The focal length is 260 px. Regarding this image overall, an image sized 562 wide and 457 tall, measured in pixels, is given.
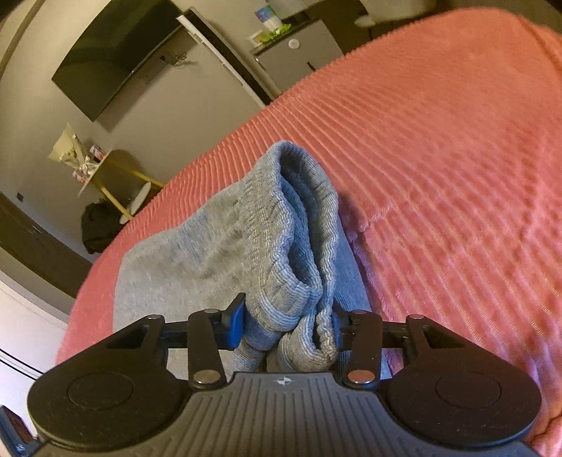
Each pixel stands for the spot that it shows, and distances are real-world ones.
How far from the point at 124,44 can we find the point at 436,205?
1.91 metres

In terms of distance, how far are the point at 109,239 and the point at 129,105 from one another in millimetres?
1023

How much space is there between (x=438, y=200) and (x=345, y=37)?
141.9cm

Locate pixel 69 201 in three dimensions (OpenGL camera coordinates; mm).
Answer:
(-2004, 352, -1805)

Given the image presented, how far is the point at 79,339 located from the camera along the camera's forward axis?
50.2 centimetres

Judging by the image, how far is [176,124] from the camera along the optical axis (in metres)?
1.68

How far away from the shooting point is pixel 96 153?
1364 mm

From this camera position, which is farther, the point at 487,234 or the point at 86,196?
the point at 86,196

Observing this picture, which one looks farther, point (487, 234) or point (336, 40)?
point (336, 40)

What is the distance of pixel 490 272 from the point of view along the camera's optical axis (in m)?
0.14

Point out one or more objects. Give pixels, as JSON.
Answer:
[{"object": "bunched ribbed waistband", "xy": [302, 253]}]

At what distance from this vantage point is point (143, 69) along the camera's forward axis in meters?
1.32

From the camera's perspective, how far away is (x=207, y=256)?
0.20 m

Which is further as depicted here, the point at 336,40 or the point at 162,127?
the point at 162,127

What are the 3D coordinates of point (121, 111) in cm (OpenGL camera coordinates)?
(-120.6, 94.1, -148.5)

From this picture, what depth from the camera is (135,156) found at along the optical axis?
68.87 inches

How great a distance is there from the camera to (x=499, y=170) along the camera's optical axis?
6.37 inches

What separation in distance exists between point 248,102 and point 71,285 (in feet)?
9.01
